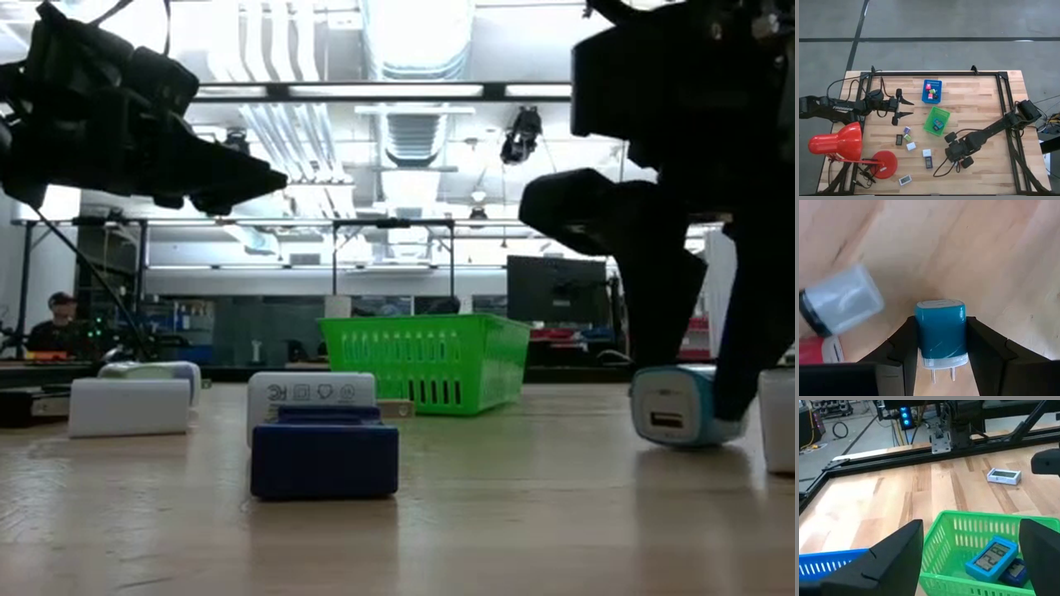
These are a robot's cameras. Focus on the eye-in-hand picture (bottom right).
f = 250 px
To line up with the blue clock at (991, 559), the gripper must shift right.
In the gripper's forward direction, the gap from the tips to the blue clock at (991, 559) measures 5.5 inches.
